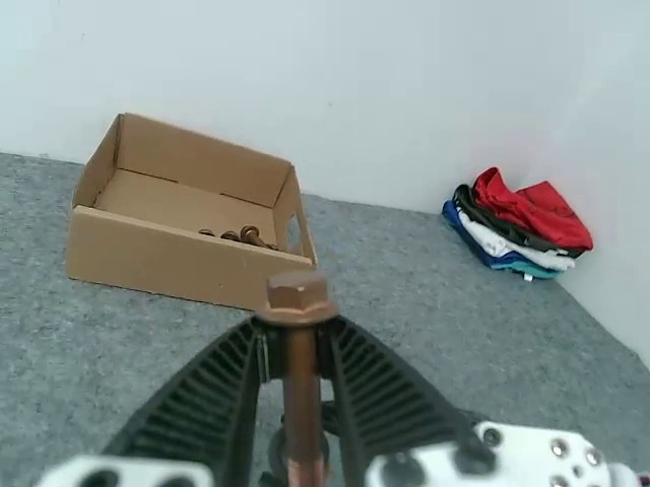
the cardboard box at <164, 259> distance to camera: 35.8 cm
farther from camera (the copper-coloured bolt at <300, 386> vs the point at <618, 455>): the point at <618, 455>
the point at <326, 263> depth value: 51.7 cm
the point at <630, 359> depth estimate: 62.0 cm
the point at <344, 71> depth estimate: 53.5 cm
estimated depth of the point at <187, 335>: 36.0 cm
sensor-to-point at <247, 55> distance: 48.1 cm
the point at <577, 287> range from camera: 70.8 cm
